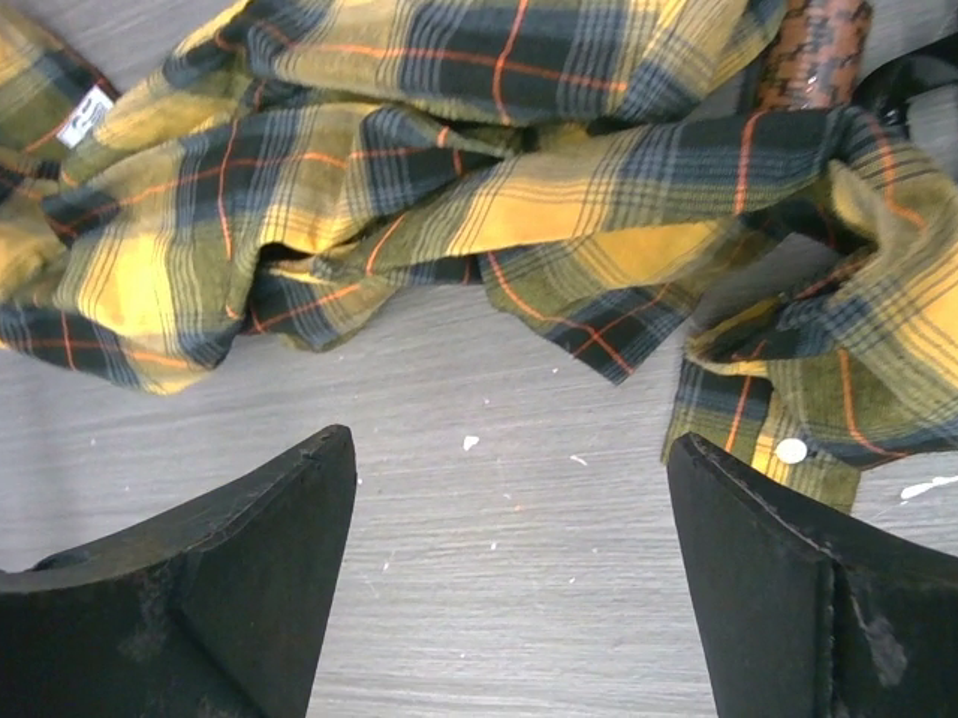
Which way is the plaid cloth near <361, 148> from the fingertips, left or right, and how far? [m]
Left by 0.06 metres

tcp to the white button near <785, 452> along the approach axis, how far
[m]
0.08 metres

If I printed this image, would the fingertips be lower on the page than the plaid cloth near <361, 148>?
Yes

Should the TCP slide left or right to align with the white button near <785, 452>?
Right

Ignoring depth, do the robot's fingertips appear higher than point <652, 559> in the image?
Yes

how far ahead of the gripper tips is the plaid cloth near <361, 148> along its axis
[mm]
161 millimetres

